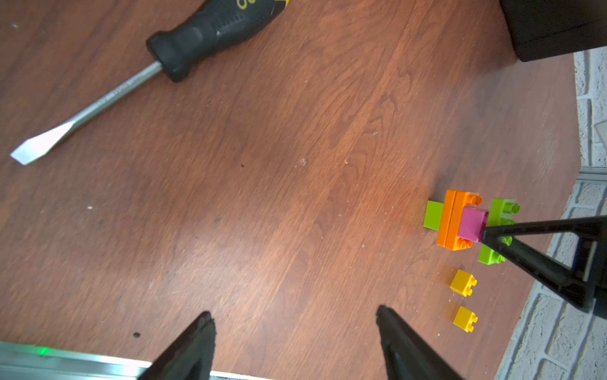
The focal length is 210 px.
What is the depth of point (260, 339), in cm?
18.7
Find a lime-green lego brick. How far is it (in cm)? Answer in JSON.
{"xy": [435, 206], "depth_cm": 26.3}
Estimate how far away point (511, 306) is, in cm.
49.7
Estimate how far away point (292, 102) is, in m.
0.164
